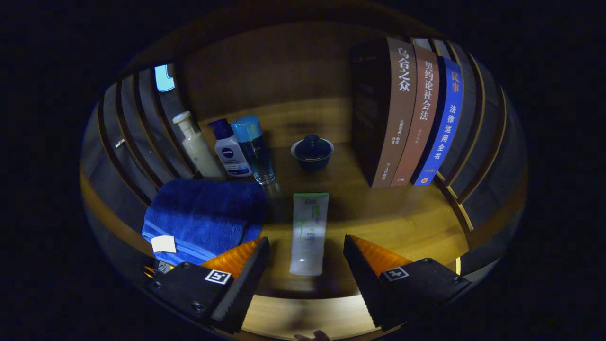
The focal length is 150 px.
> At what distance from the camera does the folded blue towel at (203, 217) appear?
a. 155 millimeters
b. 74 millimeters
a. 155 millimeters
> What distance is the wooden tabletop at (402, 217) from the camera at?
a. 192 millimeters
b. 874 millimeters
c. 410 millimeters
a. 192 millimeters
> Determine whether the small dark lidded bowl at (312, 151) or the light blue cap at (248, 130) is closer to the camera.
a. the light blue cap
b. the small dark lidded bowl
a. the light blue cap
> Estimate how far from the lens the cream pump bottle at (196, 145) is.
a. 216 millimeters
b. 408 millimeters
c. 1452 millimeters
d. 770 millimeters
a. 216 millimeters
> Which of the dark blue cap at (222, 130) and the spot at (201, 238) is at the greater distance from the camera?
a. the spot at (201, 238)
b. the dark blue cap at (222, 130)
b. the dark blue cap at (222, 130)
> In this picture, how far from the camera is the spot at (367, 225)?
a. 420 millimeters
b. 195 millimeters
b. 195 millimeters
